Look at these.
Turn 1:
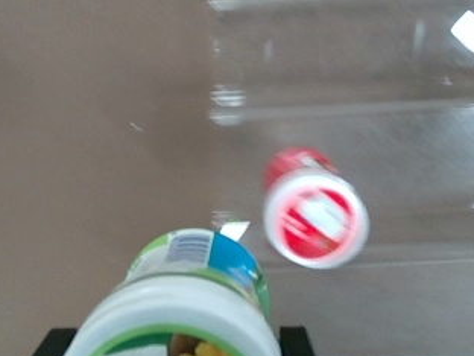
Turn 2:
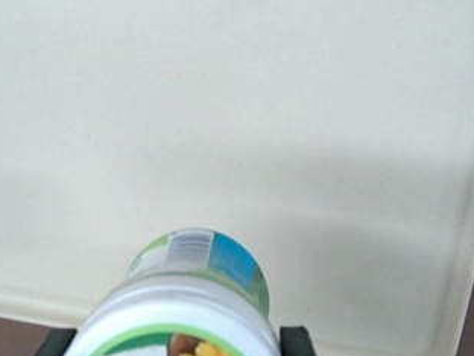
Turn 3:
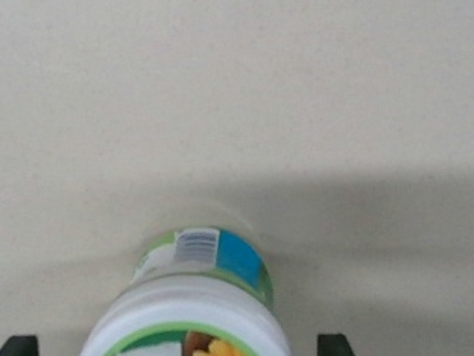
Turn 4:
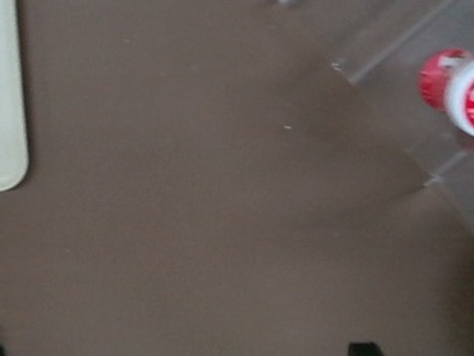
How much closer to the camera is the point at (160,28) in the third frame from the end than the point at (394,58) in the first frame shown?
133 mm
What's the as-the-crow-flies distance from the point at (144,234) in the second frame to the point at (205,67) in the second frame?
116 mm
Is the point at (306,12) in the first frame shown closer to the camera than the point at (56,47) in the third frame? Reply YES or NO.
NO
